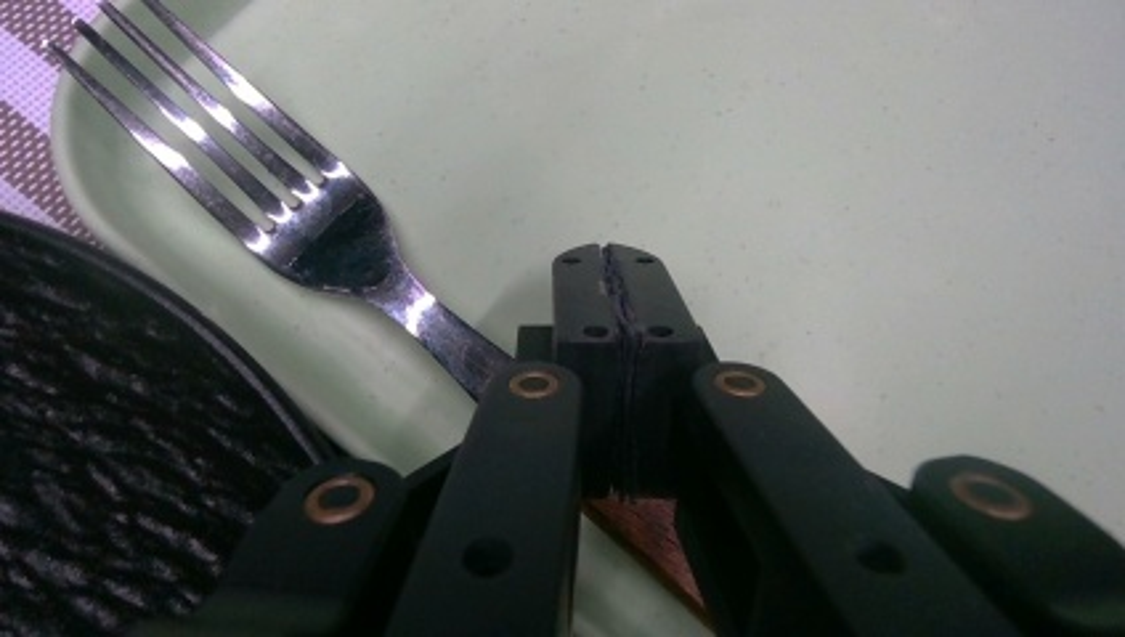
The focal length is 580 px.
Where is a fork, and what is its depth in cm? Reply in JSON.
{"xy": [322, 240], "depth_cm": 11.1}
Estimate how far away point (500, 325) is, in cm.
11.1
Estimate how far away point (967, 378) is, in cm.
11.8
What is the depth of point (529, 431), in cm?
6.7
